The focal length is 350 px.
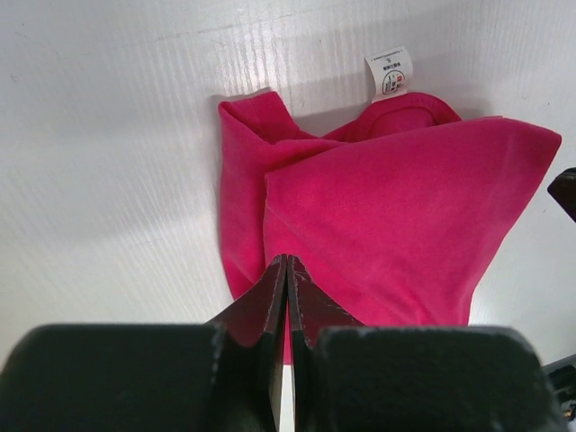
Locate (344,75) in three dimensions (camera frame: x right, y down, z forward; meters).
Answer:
(0.031, -0.085, 0.205)

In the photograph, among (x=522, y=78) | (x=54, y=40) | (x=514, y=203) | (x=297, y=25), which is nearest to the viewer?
(x=54, y=40)

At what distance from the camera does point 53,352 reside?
31 mm

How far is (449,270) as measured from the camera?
0.23 metres

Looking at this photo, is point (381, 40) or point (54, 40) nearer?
point (54, 40)

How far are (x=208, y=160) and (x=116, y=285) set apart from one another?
10.5 centimetres

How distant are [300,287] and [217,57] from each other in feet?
0.45

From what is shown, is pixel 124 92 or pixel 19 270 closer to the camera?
pixel 124 92

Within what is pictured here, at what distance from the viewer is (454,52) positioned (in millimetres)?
216

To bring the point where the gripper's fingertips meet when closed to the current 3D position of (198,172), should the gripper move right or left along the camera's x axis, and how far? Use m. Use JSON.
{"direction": "left", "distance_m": 0.053}

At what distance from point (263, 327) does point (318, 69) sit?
0.545 feet

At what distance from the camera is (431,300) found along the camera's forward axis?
0.24m

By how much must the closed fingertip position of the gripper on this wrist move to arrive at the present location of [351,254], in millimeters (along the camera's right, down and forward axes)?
(35, 1, 44)

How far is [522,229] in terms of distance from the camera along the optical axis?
312 mm

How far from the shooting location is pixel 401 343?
0.104ft

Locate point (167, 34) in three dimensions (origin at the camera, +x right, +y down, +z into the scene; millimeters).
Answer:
(-60, -92, 172)

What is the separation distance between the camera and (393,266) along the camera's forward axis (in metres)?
0.22

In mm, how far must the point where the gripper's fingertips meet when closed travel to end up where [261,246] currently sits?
61

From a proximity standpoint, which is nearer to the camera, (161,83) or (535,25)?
(161,83)

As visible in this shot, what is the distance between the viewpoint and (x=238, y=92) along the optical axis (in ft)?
0.64

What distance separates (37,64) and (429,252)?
0.23 meters

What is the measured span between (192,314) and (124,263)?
6.3 centimetres

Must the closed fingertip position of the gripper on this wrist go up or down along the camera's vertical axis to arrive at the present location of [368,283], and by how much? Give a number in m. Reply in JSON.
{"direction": "down", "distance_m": 0.020}

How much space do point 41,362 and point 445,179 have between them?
0.19 metres

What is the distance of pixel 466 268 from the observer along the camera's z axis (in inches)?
9.11

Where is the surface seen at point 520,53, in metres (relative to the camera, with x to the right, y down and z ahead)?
(0.150, -0.110, 0.228)

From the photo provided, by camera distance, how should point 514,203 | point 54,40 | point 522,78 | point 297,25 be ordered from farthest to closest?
point 522,78
point 514,203
point 297,25
point 54,40
